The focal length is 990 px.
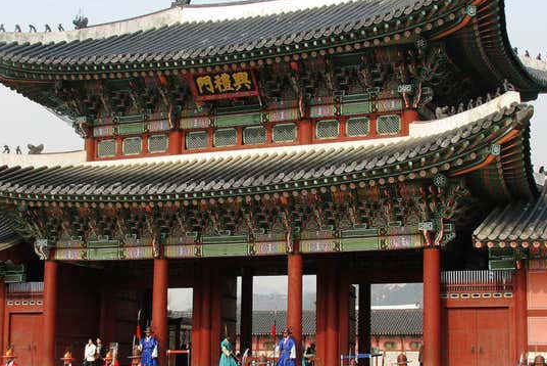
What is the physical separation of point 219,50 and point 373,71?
4.14 meters

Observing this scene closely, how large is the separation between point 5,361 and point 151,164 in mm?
10093

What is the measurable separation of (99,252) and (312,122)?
23.4ft

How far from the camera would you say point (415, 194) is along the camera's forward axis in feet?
80.2

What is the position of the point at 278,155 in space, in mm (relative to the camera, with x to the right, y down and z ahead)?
(126, -748, 27550)

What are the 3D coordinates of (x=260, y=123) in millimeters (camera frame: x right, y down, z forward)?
(-364, -1696, 28304)

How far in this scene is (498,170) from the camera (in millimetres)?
23503

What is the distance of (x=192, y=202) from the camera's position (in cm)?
2580

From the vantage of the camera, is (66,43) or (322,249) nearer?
(322,249)

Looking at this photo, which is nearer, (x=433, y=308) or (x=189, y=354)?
(x=433, y=308)

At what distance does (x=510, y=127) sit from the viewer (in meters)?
21.8

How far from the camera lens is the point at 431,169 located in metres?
23.0

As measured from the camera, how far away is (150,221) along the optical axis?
27.5 metres

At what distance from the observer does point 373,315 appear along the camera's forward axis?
63936 millimetres

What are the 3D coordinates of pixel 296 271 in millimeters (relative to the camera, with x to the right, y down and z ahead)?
(598, 2298, 25821)

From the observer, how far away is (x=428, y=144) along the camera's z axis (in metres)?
23.5

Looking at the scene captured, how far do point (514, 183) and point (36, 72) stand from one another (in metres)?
13.9

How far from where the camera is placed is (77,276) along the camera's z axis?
29.9m

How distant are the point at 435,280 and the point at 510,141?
3.98m

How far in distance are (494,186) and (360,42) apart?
491 cm

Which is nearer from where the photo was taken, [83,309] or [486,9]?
[486,9]
